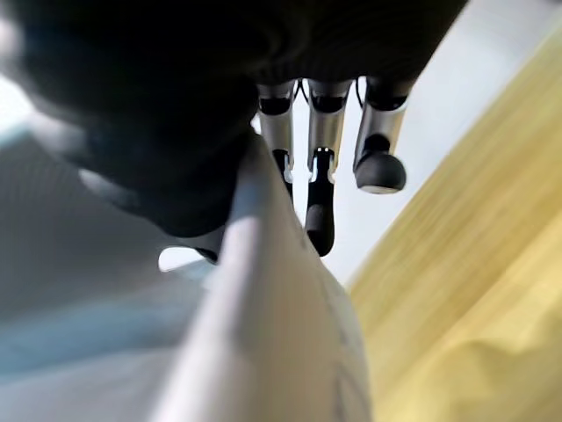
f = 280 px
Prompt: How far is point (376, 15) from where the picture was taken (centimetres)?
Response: About 5.2 cm

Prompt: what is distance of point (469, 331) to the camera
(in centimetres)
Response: About 20.1 cm

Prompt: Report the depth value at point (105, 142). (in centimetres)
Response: About 5.0 cm

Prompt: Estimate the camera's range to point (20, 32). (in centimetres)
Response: About 3.6 cm

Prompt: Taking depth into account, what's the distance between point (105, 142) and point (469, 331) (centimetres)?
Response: About 25.1 cm

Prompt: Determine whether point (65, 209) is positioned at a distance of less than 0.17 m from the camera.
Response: Yes

